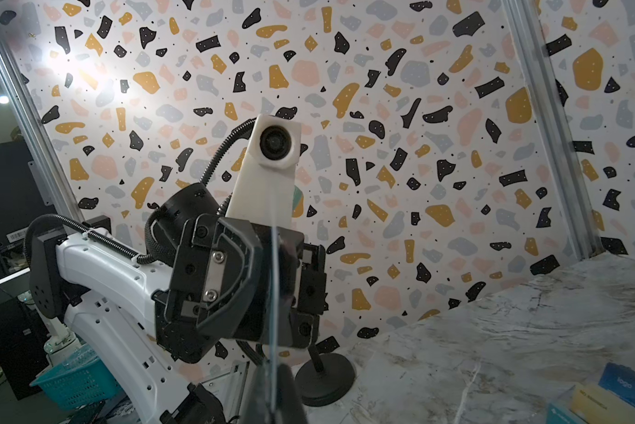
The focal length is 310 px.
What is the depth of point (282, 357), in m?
0.74
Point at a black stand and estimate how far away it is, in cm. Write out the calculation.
Location: (324, 378)
Opposite edges: (316, 405), (332, 352)
Span in the image = √((332 - 316)² + (405 - 352)²) = 55 px
Actual span ≈ 10.2 cm
Depth = focal length · actual span / span in the image = 310 · 10.2 / 55 = 57.5 cm
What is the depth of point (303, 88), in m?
0.68
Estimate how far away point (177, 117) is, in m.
0.70
